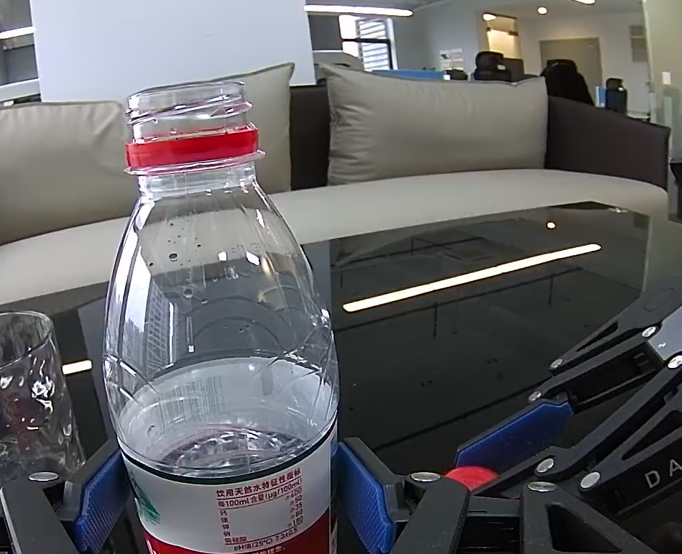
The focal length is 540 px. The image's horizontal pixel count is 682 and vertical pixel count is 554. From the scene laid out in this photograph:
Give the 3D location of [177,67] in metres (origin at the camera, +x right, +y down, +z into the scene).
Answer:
(-0.494, -0.676, 1.553)

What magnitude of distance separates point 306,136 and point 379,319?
3.883 feet

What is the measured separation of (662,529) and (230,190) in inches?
10.64

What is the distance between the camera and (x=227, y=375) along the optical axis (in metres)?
0.10

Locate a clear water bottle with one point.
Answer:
(219, 327)

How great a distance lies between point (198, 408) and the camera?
0.315 ft

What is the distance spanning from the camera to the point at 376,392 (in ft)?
1.24

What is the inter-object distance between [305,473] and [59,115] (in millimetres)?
1346

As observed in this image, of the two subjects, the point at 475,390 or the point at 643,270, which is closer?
the point at 475,390

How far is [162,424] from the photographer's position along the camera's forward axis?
98 mm

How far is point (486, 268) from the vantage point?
0.65 m

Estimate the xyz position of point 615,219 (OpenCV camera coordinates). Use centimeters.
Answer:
(52.4, -11.6, 91.2)

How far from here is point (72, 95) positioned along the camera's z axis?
142.5 cm

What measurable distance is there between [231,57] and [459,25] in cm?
533.5

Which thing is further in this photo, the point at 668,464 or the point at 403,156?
the point at 403,156

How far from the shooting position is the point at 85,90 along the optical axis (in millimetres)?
1439

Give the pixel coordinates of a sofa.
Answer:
(406, 183)

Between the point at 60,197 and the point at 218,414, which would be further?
the point at 60,197

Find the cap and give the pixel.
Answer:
(468, 478)

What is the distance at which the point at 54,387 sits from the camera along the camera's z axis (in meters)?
0.18
